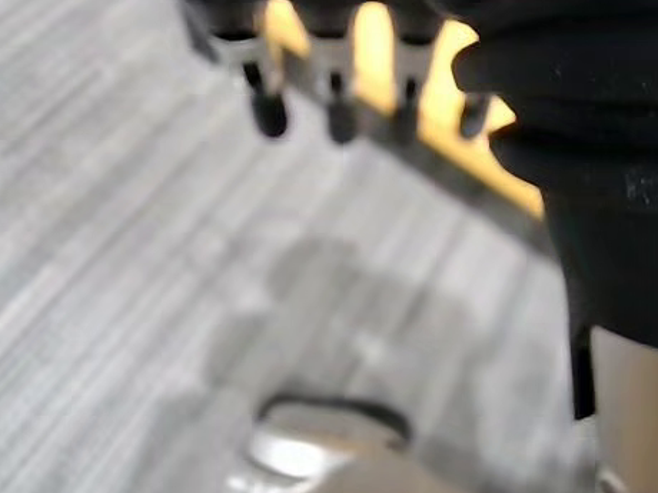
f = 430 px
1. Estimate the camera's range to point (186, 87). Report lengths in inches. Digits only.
25.5
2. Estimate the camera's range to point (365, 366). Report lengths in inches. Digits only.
22.5
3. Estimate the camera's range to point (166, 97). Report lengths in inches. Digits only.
25.2
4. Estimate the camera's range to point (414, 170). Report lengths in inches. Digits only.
25.8
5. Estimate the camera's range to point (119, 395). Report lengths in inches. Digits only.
20.9
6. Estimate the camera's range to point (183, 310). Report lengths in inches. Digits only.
22.2
